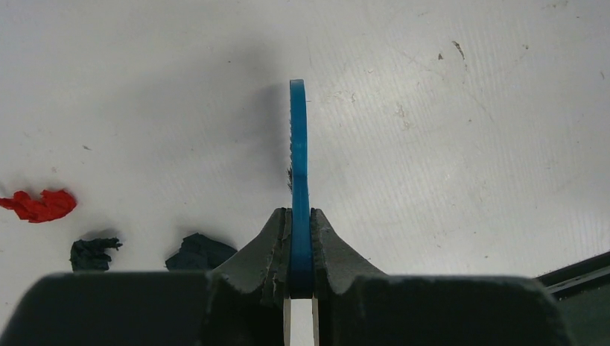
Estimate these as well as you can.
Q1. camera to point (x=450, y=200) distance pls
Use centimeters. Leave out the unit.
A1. 29.0

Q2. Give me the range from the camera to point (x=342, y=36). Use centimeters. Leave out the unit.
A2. 25.5

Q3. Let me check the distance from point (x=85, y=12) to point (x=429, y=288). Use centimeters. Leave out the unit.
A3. 30.7

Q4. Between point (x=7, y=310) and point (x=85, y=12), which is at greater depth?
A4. point (x=7, y=310)

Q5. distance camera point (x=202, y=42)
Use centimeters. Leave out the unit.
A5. 25.2

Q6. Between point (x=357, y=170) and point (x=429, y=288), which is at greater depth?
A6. point (x=357, y=170)

